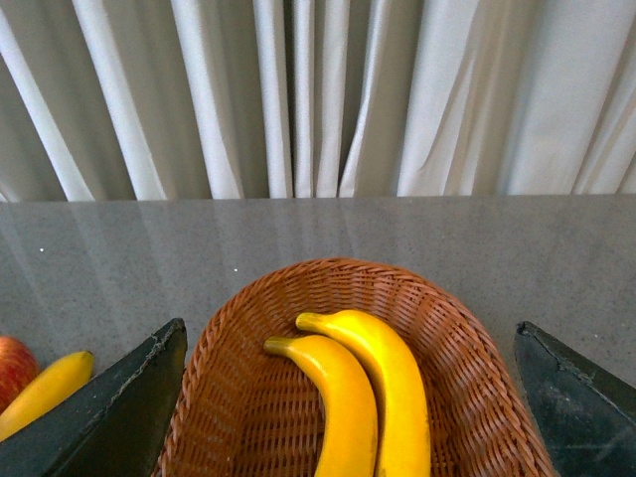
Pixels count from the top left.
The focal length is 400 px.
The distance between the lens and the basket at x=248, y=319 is 0.365m.
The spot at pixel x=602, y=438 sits 0.072m from the camera.
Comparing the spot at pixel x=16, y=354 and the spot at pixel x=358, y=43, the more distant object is the spot at pixel x=358, y=43.
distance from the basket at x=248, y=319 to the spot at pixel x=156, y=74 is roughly 0.441m
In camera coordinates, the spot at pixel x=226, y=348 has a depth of 0.334m.
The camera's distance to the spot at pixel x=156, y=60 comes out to 0.587m.
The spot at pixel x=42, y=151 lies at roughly 0.667m from the camera.
